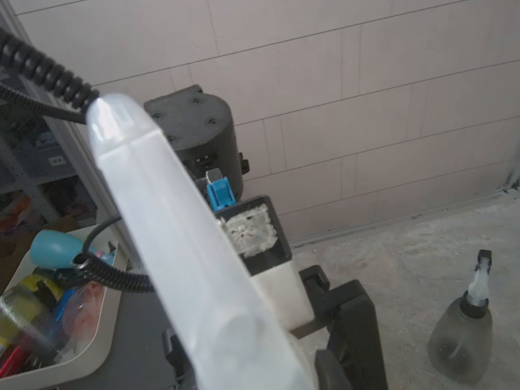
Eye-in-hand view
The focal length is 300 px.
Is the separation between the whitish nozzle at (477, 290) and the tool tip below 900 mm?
Yes.

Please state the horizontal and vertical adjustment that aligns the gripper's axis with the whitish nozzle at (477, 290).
298 mm to the right / 212 mm down.

